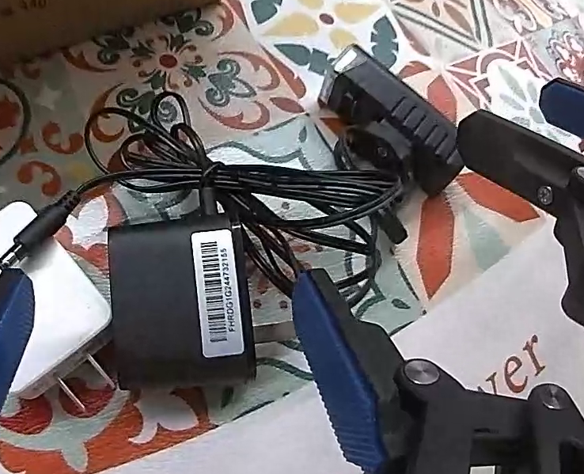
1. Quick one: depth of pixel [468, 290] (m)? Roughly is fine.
0.20 metres.
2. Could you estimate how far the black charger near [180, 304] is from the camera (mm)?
136 millimetres.
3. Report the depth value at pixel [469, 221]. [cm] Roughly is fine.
21 centimetres.
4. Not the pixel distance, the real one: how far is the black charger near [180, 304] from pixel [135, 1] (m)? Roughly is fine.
0.14 metres.
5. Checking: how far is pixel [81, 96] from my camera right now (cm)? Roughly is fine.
18 centimetres.
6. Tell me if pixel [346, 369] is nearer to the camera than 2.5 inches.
No.
